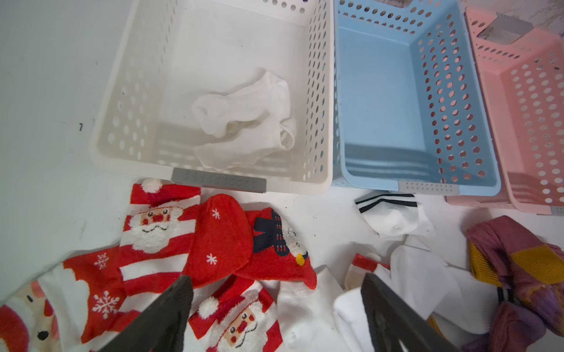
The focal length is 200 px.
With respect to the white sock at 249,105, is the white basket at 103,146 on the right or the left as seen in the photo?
left
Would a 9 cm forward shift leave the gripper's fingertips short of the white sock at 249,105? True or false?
true
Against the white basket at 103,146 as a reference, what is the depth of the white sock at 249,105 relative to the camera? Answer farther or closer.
farther
